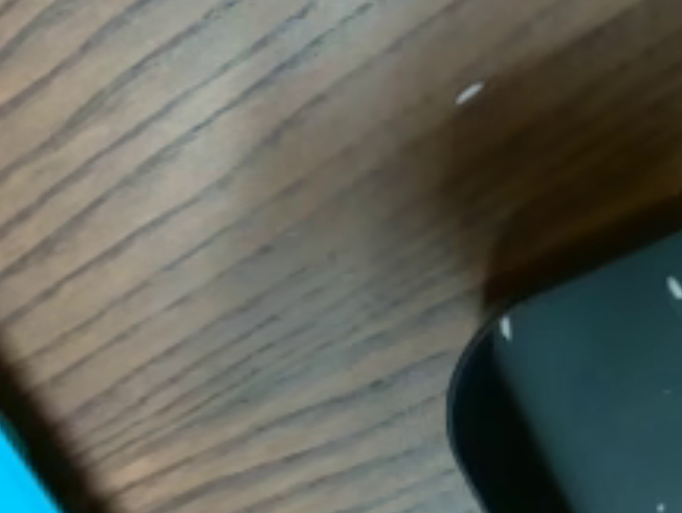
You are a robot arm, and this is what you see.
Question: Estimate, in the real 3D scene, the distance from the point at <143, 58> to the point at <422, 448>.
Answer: approx 11.0cm

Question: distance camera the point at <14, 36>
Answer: Looks like 22.5cm.

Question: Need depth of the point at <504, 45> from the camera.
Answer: The point at <504, 45> sits about 21.4cm away.

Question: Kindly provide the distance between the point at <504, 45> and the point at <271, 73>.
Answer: Around 5.0cm.

